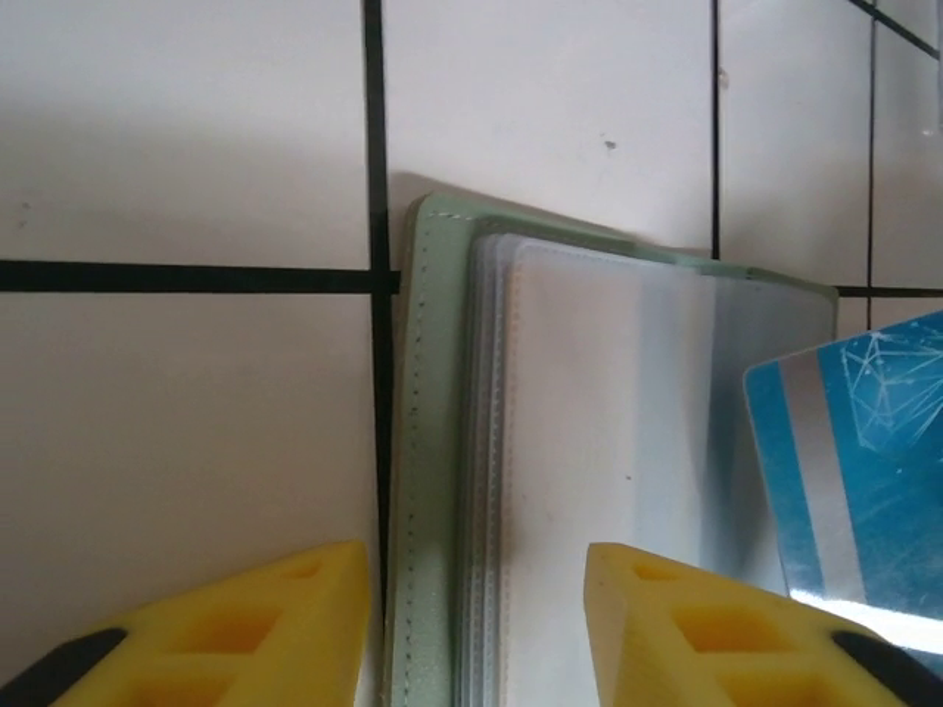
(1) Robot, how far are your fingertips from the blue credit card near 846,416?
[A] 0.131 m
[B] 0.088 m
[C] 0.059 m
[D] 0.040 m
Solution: [B]
